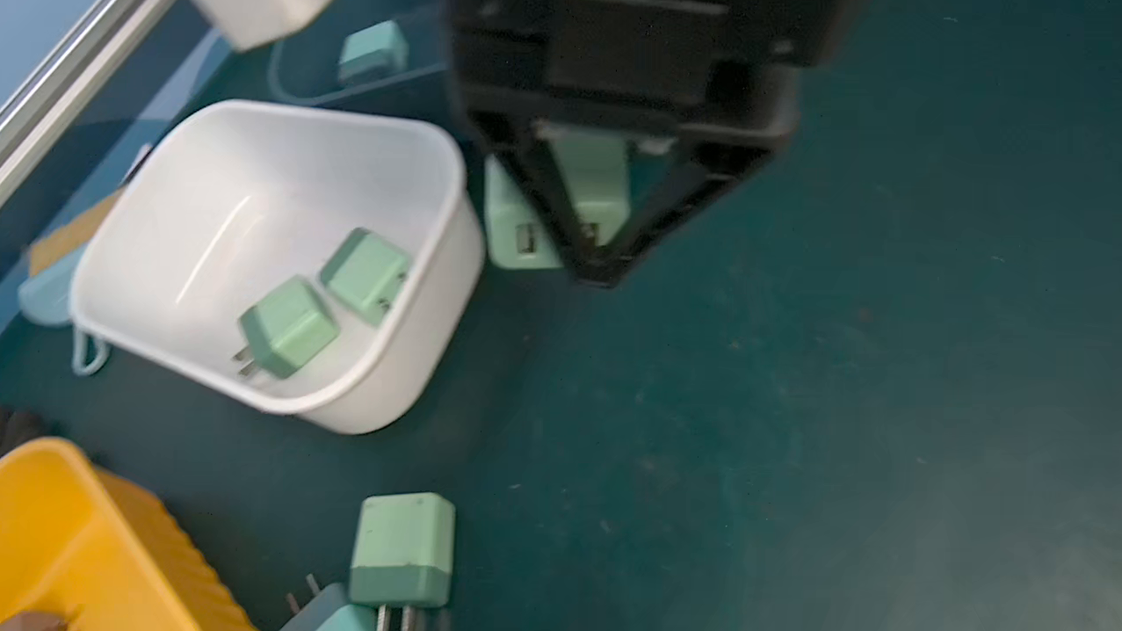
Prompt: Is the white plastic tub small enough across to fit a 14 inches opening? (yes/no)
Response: Yes

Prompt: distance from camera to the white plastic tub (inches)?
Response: In camera coordinates, the white plastic tub has a depth of 16.3 inches.

